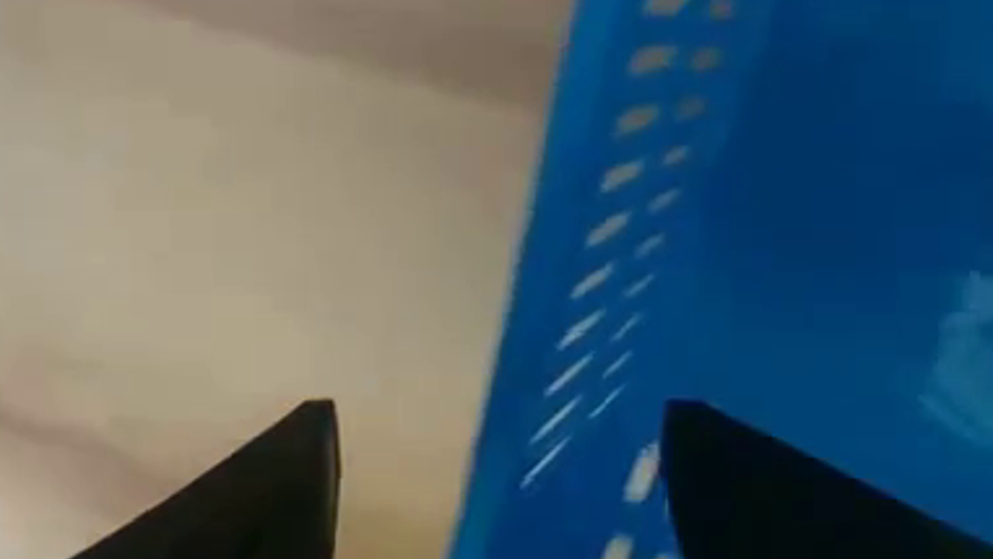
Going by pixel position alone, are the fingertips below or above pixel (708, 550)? above
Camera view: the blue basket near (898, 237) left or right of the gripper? right
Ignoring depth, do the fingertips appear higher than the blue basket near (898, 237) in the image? no
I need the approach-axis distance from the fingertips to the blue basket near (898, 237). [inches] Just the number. 1.2
